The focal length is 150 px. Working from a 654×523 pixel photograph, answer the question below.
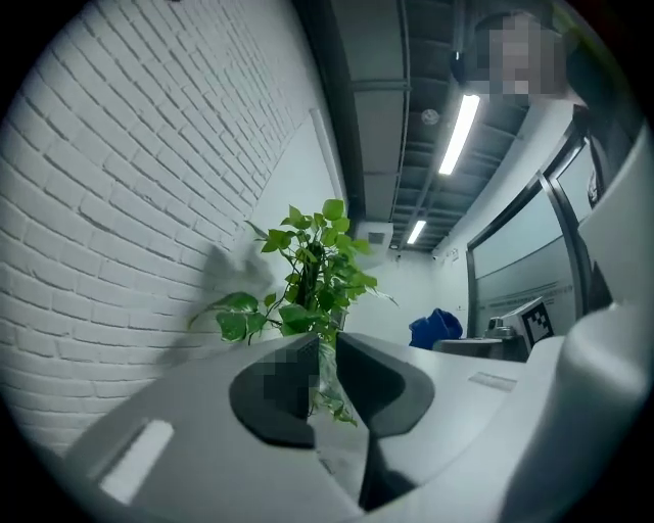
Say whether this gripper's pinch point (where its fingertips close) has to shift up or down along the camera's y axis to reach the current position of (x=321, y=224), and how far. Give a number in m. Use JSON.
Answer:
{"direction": "up", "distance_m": 0.229}

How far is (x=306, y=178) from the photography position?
1273 mm

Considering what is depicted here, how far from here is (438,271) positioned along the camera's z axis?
13.635 ft

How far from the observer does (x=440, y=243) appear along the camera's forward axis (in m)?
4.259

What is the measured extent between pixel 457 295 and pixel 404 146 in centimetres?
340.7

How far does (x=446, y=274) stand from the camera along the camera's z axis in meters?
3.704

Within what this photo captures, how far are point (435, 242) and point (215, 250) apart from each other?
5663 mm

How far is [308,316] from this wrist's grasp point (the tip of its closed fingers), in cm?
34.1

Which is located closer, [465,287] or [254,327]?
[254,327]

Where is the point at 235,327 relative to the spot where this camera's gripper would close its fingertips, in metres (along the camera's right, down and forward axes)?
(-0.244, 0.127, 0.234)

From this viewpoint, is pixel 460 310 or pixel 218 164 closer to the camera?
pixel 218 164

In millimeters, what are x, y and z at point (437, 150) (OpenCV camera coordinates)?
(1623, -1576, 1715)

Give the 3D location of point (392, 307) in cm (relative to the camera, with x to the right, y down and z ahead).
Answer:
(198.4, 153.0, 435.6)

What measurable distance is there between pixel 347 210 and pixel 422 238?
279.2cm

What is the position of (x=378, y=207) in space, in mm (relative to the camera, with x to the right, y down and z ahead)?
(1026, -999, 2936)

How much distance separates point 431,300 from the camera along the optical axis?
4.076 meters

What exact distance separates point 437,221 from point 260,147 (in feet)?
14.061

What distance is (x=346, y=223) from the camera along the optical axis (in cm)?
78.7

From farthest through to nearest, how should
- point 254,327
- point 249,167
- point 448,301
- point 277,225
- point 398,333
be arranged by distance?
point 398,333, point 448,301, point 277,225, point 249,167, point 254,327

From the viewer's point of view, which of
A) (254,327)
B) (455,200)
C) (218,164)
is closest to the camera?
(254,327)

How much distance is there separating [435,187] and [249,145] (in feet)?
10.492

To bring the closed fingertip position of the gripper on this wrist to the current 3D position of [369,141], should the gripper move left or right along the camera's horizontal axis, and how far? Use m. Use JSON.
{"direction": "right", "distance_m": 0.526}

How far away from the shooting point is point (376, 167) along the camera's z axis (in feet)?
6.648

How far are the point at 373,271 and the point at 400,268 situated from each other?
907mm

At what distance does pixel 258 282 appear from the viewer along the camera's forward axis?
83.8 centimetres

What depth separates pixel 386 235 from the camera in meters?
3.421

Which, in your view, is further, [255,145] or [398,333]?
[398,333]
